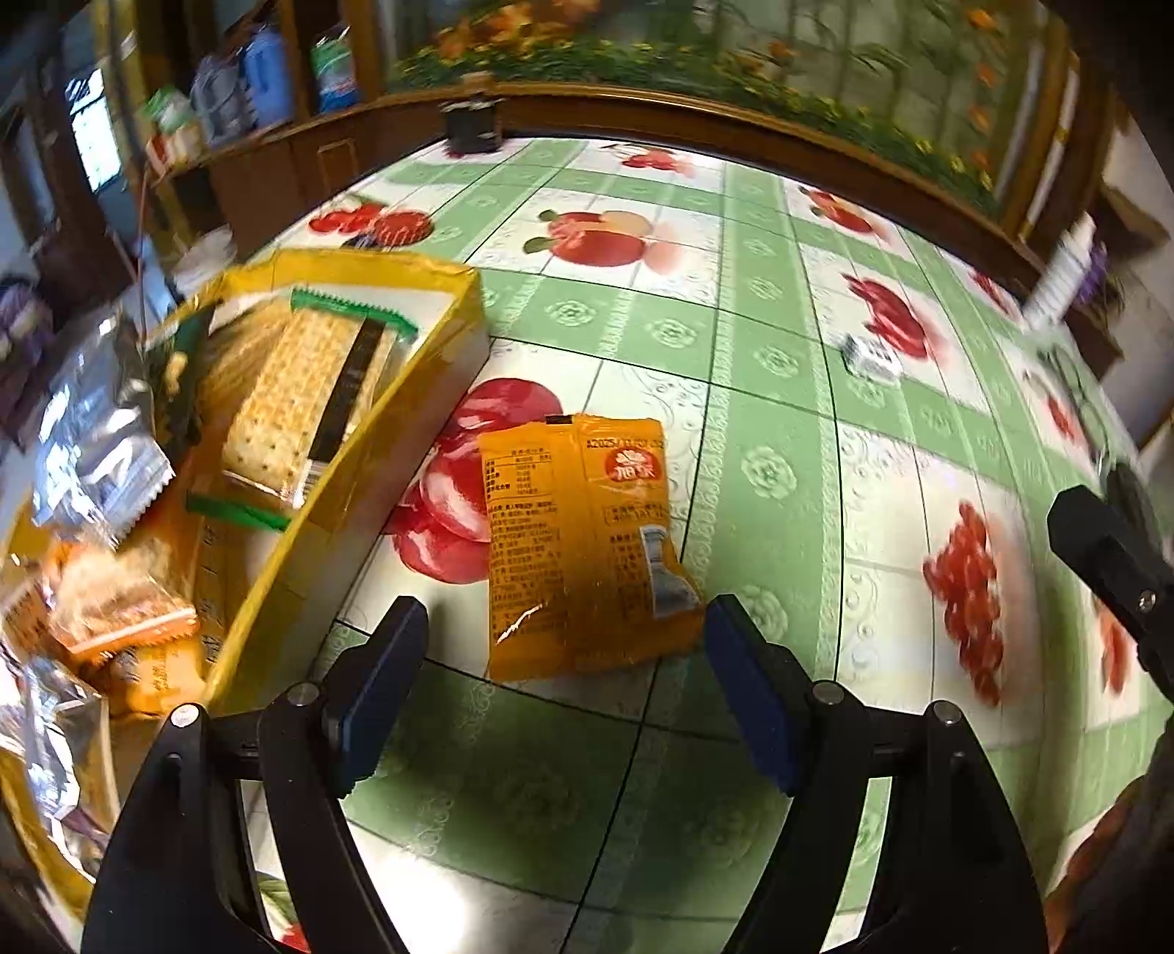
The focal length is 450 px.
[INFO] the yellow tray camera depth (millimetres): 91
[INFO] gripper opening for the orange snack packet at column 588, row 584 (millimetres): 52
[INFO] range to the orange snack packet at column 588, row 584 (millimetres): 121
